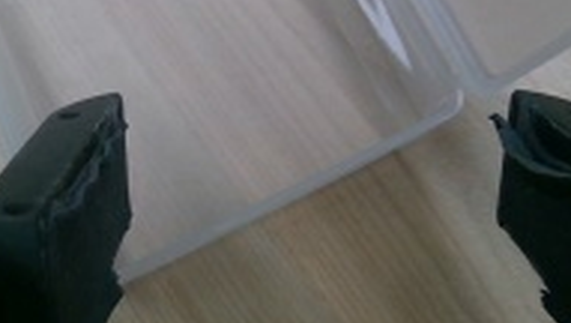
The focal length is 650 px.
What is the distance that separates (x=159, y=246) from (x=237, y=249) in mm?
14

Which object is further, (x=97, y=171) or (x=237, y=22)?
(x=237, y=22)

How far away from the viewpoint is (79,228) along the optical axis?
0.243 feet

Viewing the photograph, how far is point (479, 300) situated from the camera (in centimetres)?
12.0

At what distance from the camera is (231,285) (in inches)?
4.69

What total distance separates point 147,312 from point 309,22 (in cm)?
6.2

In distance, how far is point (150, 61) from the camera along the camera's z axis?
12.5 cm

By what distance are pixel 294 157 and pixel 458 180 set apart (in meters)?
0.031

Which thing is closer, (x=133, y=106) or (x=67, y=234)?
(x=67, y=234)

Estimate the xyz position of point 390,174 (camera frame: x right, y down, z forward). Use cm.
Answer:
(1.9, 0.2, 12.3)

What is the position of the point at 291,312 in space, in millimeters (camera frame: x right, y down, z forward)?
(1, 26, 119)

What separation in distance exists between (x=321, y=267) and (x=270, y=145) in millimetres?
24

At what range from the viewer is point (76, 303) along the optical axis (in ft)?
0.241

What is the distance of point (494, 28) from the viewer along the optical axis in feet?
0.419

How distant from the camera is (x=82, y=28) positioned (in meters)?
0.126

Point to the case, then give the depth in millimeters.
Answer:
[225, 1], 128 millimeters

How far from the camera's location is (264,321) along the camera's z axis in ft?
0.388
